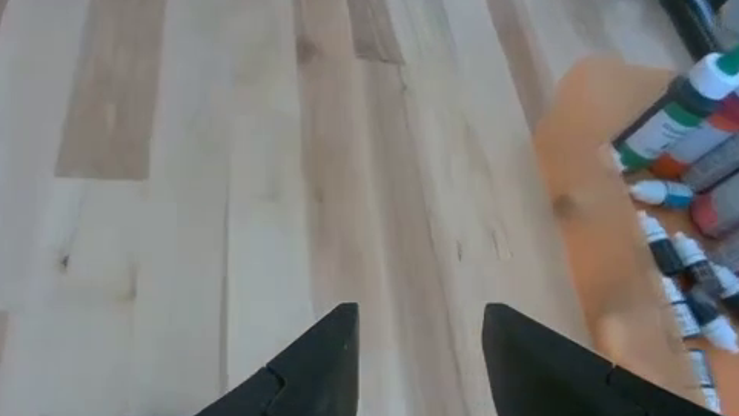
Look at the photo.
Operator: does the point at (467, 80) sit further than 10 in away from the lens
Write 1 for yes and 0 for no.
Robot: 1
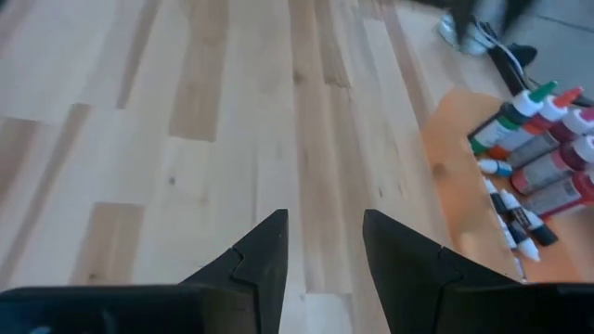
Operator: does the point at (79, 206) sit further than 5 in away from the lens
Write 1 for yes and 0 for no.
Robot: 1
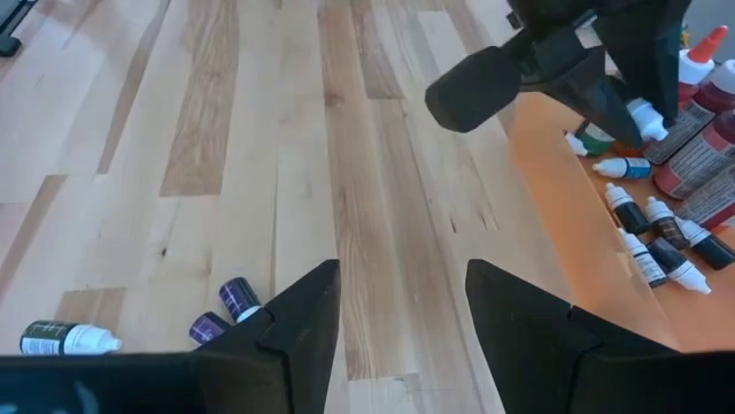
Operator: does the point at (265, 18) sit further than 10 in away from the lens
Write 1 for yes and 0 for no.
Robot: 1
